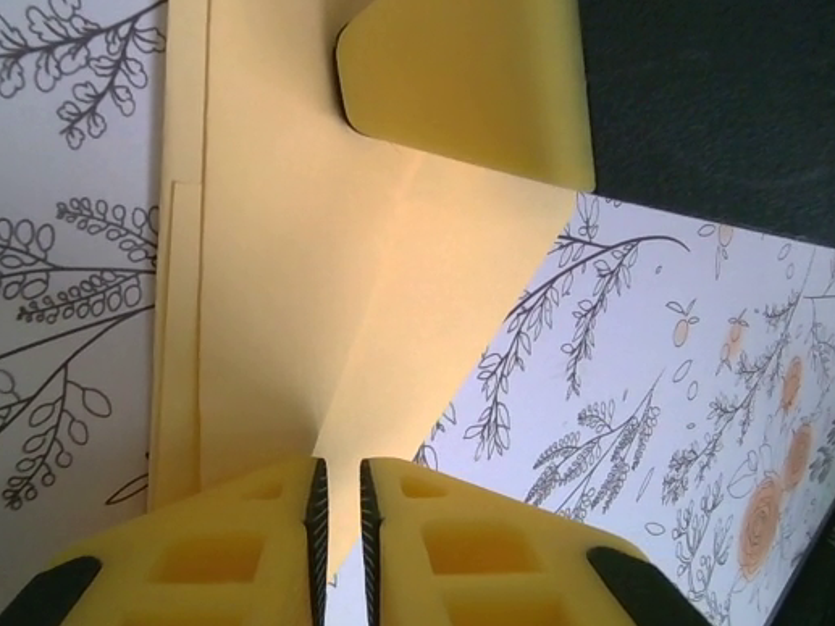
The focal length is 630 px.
Q: How far must the arm move sideways so the gripper is aligned with the paper at (296, 191) in millimetres?
A: About 7 mm to the left.
Q: I'm the arm. In my wrist camera, how far is the paper at (296, 191) above or below where I'm pointing in millimetres?
A: You need 40 mm up.
Q: What distance along the pointing axis separates the jaws from the paper at (296, 191) in millimetres?
A: Roughly 19 mm ahead of the tips.
